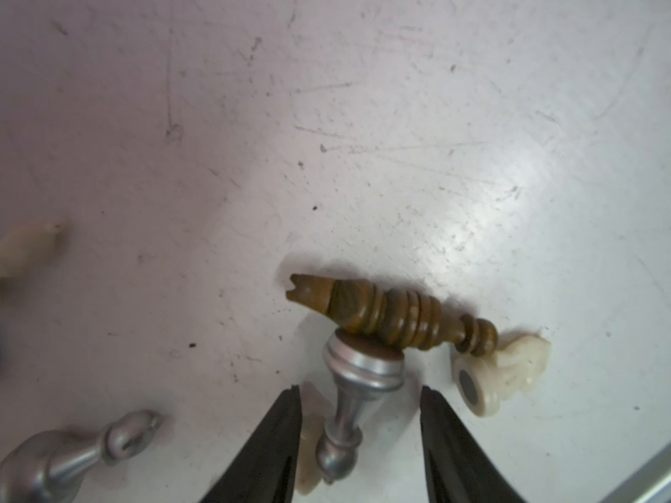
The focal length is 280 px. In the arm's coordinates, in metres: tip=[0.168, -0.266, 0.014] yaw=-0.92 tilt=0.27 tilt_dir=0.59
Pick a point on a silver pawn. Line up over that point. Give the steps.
Silver pawn: pixel (39, 474)
Going straight down, the gripper lands at: (358, 405)
Offset right in the image ≈ -0.100 m
Offset up in the image ≈ -0.013 m
Image right, in the arm's axes = (cos(yaw), sin(yaw)) = (cos(-0.92), sin(-0.92)) = (0.606, -0.796)
Image up, in the arm's axes = (-sin(yaw), cos(yaw)) = (0.796, 0.606)
Move = offset right × image right + offset up × image up = -0.100 × (0.606, -0.796) + (-0.013) × (0.796, 0.606) = (-0.071, 0.072) m
New position = tip + move = (0.168, -0.266) + (-0.071, 0.072) = (0.097, -0.194) m
Length of the move = √((-0.071)² + 0.072²) = 0.101 m
Lined up to begin with (within 0.02 m)? 0.101 ≥ 0.02, so no
